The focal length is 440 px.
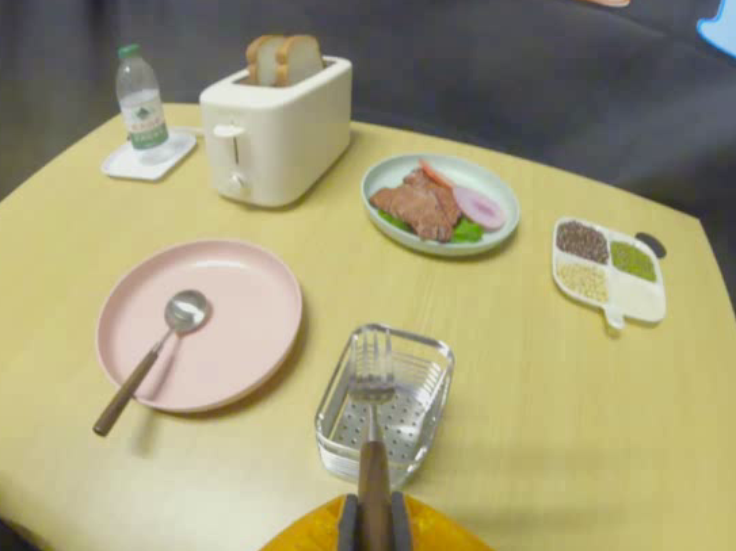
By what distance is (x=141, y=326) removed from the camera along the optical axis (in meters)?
0.41

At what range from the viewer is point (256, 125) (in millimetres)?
448

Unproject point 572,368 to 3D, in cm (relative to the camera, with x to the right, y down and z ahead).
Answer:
(20.8, 10.5, 40.8)

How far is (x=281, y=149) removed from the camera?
480 millimetres

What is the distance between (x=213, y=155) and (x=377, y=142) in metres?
0.29

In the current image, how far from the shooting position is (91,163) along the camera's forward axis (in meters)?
0.64

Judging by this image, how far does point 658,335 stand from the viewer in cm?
44.7

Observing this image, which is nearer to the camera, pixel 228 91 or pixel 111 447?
pixel 111 447

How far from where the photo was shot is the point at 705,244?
1.949 feet

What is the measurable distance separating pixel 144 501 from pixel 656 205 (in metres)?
0.86

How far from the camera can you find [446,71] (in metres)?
0.70

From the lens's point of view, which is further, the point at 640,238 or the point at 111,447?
the point at 640,238

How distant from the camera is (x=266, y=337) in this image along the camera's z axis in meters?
0.41

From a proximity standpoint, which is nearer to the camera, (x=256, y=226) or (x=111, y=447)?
(x=111, y=447)

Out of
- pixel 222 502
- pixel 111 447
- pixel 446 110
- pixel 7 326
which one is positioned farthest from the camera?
pixel 446 110

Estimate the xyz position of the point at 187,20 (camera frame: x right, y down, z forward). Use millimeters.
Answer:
(-377, -632, 729)

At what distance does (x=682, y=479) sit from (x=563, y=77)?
2.289ft

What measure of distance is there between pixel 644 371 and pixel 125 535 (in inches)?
21.33

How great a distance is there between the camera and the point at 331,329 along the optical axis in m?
0.43

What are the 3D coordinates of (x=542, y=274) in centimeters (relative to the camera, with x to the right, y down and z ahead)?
(20.7, -0.6, 50.1)

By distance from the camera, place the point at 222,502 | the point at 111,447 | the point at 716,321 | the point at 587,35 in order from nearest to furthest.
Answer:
the point at 222,502 < the point at 111,447 < the point at 716,321 < the point at 587,35

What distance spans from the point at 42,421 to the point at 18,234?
0.37m

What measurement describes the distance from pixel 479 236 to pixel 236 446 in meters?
0.37
